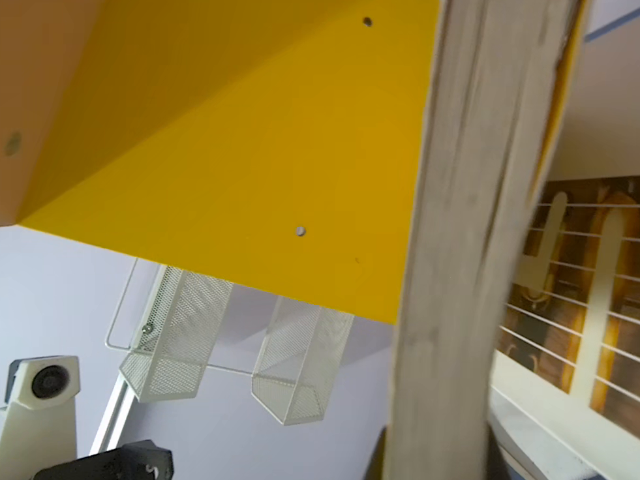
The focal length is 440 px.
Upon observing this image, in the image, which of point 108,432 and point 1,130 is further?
point 108,432

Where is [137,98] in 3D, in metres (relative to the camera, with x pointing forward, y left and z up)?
(0.255, 0.090, 0.071)

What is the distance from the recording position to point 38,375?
0.391 metres

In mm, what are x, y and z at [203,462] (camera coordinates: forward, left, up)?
(766, 160, -310)

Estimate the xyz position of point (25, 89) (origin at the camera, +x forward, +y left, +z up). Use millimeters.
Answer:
(216, 118, 61)

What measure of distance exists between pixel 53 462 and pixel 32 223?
21.2 centimetres

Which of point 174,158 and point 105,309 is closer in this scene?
point 174,158

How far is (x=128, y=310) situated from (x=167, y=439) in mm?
191

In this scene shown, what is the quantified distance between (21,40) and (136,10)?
0.067 m

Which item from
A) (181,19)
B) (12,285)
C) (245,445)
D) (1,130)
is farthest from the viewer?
(245,445)

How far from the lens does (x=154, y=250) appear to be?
263mm

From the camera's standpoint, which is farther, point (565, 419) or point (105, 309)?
point (105, 309)

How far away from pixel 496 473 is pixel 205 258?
0.213 m

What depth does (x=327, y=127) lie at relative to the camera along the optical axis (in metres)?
0.267

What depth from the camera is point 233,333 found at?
746 millimetres

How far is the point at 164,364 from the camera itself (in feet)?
1.976

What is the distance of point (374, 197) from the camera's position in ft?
0.896

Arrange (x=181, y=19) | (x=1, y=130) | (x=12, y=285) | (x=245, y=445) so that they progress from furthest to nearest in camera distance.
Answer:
(x=245, y=445) > (x=12, y=285) > (x=181, y=19) > (x=1, y=130)

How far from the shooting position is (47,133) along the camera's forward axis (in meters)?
0.250

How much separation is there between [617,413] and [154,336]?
663 millimetres

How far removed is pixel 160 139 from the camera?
0.258 meters

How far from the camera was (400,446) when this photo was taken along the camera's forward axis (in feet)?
0.196

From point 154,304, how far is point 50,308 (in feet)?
0.428
